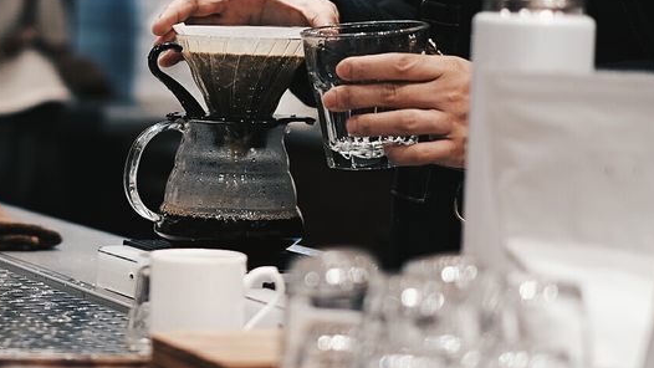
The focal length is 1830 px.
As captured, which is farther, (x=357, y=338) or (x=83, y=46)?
(x=83, y=46)

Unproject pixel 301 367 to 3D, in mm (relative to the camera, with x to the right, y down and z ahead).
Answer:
(-17, 119, 1199)

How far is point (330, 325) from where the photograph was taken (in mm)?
1194

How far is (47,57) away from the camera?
4.22m

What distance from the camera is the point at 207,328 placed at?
1.56 m

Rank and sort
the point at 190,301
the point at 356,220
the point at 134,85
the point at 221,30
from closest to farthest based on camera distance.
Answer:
the point at 190,301 < the point at 221,30 < the point at 356,220 < the point at 134,85

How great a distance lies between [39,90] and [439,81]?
2547 millimetres

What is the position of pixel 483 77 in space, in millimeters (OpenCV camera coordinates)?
(109, -74, 1295)

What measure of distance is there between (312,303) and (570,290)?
162 millimetres

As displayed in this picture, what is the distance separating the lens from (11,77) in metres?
4.14

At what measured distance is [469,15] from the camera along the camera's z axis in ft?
7.29

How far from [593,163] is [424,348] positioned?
21 cm

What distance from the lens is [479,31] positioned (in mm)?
1336

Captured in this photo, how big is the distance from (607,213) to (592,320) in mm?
75

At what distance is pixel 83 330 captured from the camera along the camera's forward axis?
1.70 meters

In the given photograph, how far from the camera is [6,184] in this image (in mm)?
4147

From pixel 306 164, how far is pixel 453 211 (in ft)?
6.37

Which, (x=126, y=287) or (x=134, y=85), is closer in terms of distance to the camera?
(x=126, y=287)

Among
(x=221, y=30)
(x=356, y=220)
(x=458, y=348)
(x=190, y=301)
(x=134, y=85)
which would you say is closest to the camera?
(x=458, y=348)

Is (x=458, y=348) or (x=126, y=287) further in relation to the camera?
(x=126, y=287)

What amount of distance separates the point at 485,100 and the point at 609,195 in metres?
0.11

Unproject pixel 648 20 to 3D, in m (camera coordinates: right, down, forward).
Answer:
(0.34, -0.18, 2.00)

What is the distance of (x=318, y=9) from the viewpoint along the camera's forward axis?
2.12 meters
